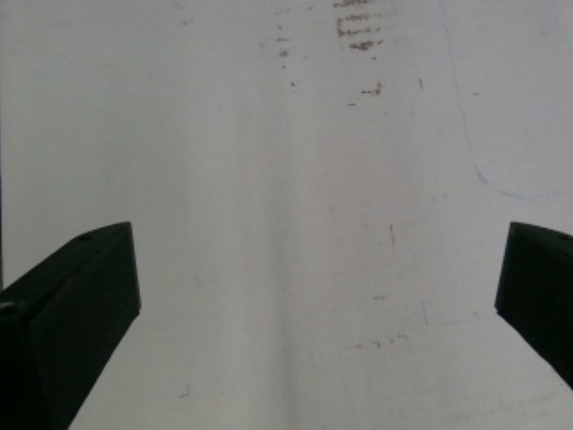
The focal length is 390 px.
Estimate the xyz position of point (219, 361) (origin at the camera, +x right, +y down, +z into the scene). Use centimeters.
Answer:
(-3.9, 8.6, 22.7)

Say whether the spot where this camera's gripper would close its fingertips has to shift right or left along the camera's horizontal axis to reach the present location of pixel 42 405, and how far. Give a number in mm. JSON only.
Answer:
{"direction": "left", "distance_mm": 47}

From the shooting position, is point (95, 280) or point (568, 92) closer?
point (95, 280)

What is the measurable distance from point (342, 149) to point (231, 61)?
93 millimetres

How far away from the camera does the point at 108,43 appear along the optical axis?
249 mm

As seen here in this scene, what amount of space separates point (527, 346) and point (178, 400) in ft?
0.709

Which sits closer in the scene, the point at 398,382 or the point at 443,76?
the point at 398,382

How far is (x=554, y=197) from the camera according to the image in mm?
260

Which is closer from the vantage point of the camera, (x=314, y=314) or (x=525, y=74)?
(x=314, y=314)

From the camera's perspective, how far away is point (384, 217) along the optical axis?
24.8cm

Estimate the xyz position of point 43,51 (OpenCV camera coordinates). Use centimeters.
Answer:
(-15.5, -10.5, 24.5)

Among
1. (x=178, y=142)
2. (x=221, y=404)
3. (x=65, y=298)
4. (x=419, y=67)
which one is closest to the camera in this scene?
(x=65, y=298)

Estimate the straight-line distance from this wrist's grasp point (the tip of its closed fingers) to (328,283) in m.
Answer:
0.132

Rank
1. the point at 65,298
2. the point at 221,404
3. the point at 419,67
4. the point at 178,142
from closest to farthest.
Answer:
the point at 65,298
the point at 221,404
the point at 178,142
the point at 419,67

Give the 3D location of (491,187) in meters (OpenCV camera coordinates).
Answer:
(0.135, -0.018, 0.257)

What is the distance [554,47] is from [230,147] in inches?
9.47

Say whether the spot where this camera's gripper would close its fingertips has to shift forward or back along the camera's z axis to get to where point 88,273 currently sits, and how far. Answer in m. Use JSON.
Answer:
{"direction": "back", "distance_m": 0.039}

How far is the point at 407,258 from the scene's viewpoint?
245 mm

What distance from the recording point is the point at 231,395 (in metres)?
0.225

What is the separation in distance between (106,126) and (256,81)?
0.099m

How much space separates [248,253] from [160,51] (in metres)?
0.144

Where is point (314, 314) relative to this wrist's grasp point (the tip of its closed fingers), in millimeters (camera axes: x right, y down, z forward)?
(9, 52, 123)

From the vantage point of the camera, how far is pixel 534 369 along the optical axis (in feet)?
0.795

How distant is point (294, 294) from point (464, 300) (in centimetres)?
10.8

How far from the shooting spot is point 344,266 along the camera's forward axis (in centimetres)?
24.1

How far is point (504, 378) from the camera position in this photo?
0.787ft

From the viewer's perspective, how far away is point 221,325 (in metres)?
0.230
